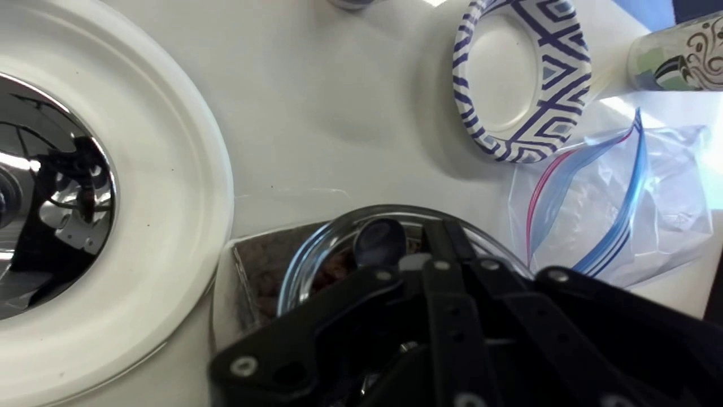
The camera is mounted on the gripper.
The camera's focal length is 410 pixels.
Query: Where in the image can you see the bag?
Result: (x=659, y=203)
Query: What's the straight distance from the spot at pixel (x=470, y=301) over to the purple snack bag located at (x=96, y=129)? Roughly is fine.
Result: not in the image
